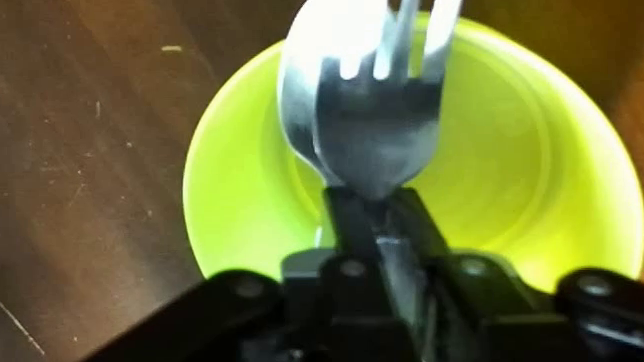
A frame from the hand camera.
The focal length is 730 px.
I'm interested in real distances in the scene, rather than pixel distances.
Input: Length of the straight line joining the spot at pixel column 175, row 126 and the spot at pixel column 6, row 43?
Output: 6.8 cm
Input: What's the camera's distance to the spot at pixel column 6, row 43?
Output: 24.8 cm
Input: Tell me how much more distant the spot at pixel column 446, row 19 is than the spot at pixel column 463, row 310.
Output: 4.7 cm
